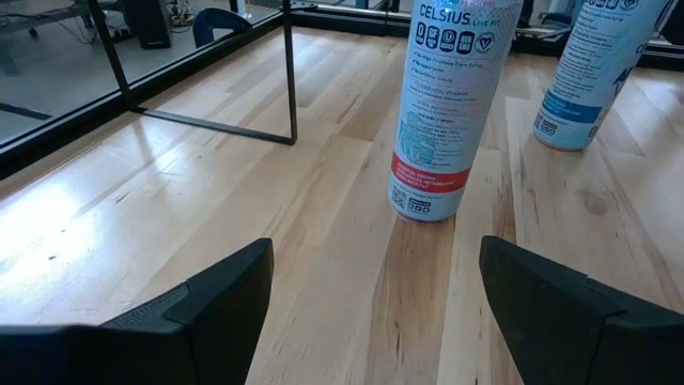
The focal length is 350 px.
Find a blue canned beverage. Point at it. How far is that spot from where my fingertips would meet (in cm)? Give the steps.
Where the fingertips would meet: pixel (376, 256), depth ≈ 11.0 cm
Blue canned beverage: pixel (616, 25), depth ≈ 27.8 cm
Ahead = object depth - fingertip depth = 27.8 - 11.0 = 16.8 cm
Right of the fingertips ≈ 21.0 cm
Down from the fingertips ≈ -15.7 cm
Distance = √(ahead² + right² + down²) = √(16.8² + 21.0² + (-15.7)²) = 31.1 cm
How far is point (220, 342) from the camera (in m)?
0.071
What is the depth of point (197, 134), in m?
0.352
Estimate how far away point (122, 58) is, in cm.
284.6
